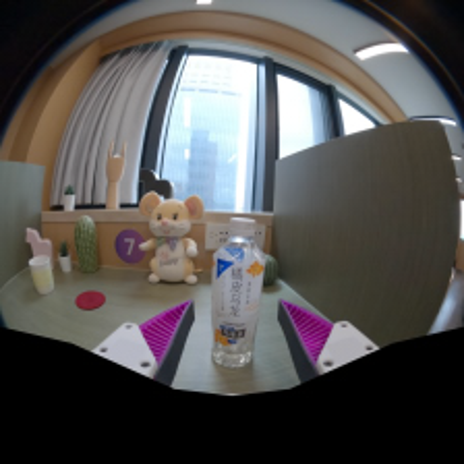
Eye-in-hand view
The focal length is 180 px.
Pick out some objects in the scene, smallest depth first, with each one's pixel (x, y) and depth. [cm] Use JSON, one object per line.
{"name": "clear plastic bottle", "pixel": [239, 266], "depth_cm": 19.4}
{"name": "red round coaster", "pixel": [90, 301], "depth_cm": 30.2}
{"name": "green cactus decoration", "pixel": [85, 230], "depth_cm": 42.3}
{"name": "plush mouse toy", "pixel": [170, 220], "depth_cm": 46.0}
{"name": "green cactus decoration", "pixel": [270, 272], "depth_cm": 50.4}
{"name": "purple round sign", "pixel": [129, 241], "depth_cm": 53.9}
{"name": "wooden hand model", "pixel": [114, 162], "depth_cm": 56.0}
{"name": "white power outlet", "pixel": [214, 233], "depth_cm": 59.0}

